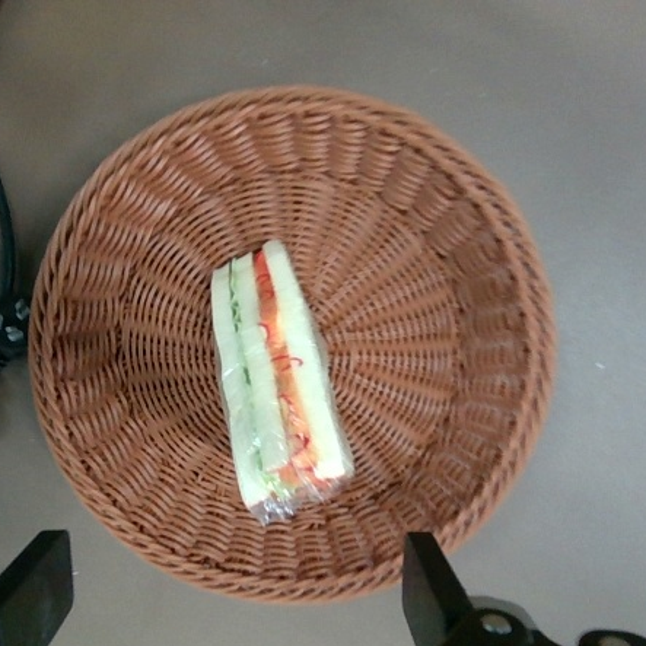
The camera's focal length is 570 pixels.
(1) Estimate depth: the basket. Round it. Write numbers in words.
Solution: Thirty-two centimetres.
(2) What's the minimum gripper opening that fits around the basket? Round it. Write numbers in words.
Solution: Twenty-nine centimetres.
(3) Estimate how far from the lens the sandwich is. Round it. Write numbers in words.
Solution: Twenty-seven centimetres.
